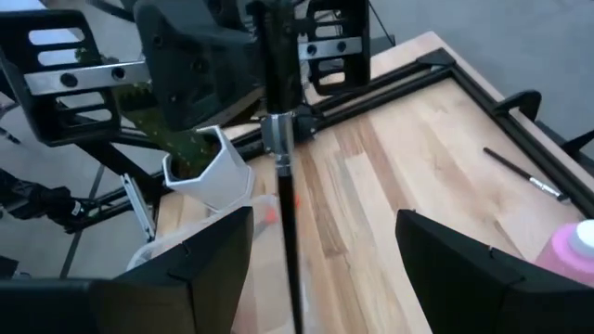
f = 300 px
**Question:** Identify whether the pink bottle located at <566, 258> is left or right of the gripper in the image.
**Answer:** right

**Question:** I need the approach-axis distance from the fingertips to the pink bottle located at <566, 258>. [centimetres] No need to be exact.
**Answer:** 13cm

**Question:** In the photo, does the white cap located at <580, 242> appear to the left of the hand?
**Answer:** no

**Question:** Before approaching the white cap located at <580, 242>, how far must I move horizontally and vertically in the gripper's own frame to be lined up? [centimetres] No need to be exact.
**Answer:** 23cm to the right; 9cm down

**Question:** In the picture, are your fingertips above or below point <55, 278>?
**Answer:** above

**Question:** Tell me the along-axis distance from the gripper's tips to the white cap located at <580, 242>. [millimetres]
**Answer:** 122mm

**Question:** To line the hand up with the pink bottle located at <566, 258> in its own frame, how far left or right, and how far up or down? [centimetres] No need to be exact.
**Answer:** 23cm to the right; 12cm down

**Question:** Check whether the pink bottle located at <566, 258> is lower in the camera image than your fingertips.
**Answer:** yes

